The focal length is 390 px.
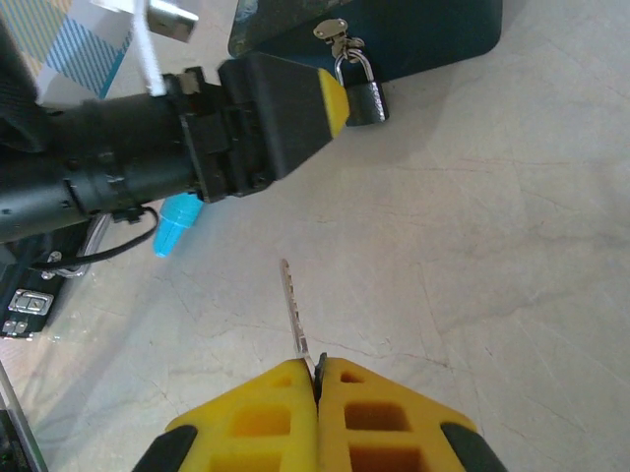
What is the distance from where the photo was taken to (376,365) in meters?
0.225

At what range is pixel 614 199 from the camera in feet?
0.592

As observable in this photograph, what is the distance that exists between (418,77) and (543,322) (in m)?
0.177

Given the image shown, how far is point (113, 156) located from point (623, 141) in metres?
0.243

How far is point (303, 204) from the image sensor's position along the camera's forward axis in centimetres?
29.5

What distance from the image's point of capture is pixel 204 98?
0.603 ft

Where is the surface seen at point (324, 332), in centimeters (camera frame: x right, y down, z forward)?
(0.9, 6.2, 25.1)

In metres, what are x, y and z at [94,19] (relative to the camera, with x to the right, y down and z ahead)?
(-0.361, -0.365, 0.639)

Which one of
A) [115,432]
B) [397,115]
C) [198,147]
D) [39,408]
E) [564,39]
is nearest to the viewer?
[198,147]

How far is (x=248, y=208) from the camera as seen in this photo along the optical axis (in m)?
0.330

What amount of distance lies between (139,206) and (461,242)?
177 mm

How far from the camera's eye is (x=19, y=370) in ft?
1.657

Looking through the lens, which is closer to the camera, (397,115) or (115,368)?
(397,115)

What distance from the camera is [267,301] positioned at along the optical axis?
0.945 ft

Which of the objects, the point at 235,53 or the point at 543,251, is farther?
the point at 235,53

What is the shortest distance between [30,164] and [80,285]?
356 mm

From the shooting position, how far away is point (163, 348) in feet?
1.123
